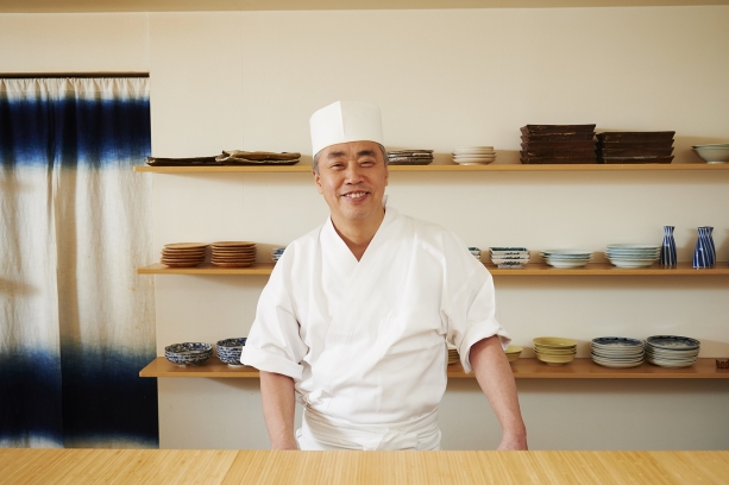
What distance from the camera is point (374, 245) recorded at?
1.97m

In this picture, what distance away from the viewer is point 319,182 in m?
2.08

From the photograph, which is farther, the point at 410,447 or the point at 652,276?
the point at 652,276

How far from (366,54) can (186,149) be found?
3.57 ft

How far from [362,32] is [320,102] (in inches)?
16.7

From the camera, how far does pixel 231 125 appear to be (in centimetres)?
337

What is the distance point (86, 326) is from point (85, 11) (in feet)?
5.59

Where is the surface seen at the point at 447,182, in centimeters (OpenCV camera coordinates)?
(44, -32, 333)

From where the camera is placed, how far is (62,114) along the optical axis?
11.3 ft

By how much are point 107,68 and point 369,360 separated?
2.43 meters

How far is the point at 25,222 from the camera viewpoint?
11.5 ft

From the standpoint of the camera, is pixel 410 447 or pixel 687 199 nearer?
pixel 410 447

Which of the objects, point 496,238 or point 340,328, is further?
point 496,238

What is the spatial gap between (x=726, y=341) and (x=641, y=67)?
1.53 m

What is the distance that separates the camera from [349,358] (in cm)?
187

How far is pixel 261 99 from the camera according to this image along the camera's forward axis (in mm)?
3346

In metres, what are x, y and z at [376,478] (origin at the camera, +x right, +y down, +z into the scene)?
(0.02, 0.36, 0.96)

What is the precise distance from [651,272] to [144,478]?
269 centimetres

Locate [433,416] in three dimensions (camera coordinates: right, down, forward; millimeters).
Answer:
(213, 537, 1930)

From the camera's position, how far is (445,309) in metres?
1.93

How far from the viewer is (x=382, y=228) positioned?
6.57 feet
